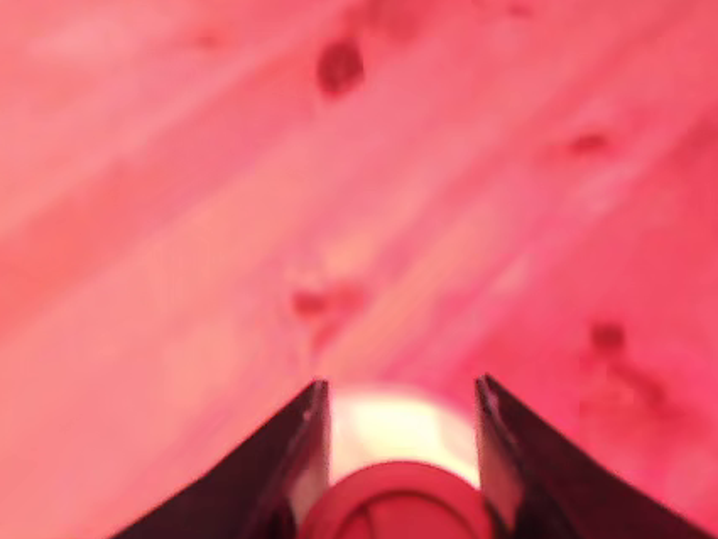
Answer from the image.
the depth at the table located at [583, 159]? Around 38.3 cm.
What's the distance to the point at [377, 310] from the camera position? Approximately 33.9 cm.
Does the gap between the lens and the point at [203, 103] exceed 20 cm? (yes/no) Yes
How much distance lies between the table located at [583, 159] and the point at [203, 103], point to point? ~19.8 cm
